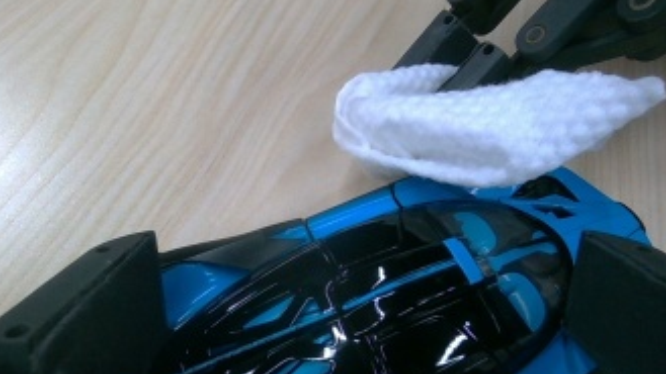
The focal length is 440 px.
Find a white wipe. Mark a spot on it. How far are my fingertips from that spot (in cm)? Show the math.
Where the fingertips would meet: pixel (360, 251), depth ≈ 11.4 cm
White wipe: pixel (484, 136), depth ≈ 10.0 cm
Ahead = object depth − fingertip depth = 10.0 − 11.4 = -1.4 cm
Right of the fingertips ≈ 2.8 cm
Down from the fingertips ≈ -2.7 cm
Straight-line distance = √(ahead² + right² + down²) = √((-1.4)² + 2.8² + (-2.7)²) = 4.1 cm
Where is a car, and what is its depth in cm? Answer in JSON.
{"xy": [371, 346], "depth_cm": 8.5}
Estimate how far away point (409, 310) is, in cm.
8.7
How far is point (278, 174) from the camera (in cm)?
14.9
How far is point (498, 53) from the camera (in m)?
0.115
